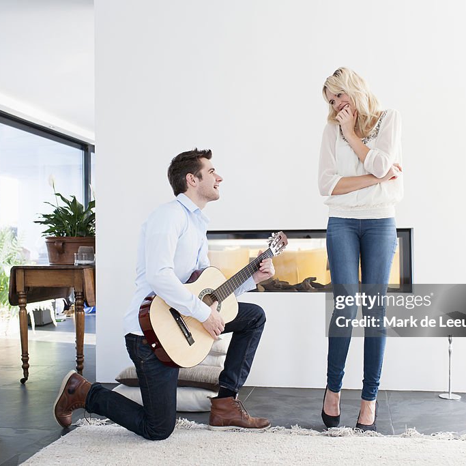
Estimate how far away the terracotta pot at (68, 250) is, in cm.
367.8
